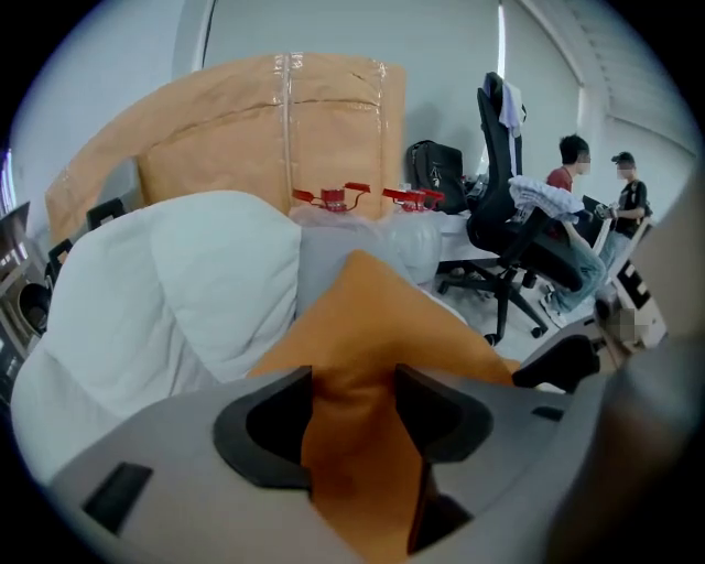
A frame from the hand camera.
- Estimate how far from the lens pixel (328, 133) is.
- I'd say 44.1cm.
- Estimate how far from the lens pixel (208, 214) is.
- I'd say 18.6cm.
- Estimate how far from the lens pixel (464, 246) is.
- I'd say 89.3cm.
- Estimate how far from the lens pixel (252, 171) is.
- I'd say 45.0cm.
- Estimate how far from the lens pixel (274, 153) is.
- I'd say 43.8cm.
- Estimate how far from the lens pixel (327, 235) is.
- I'd say 28.1cm.
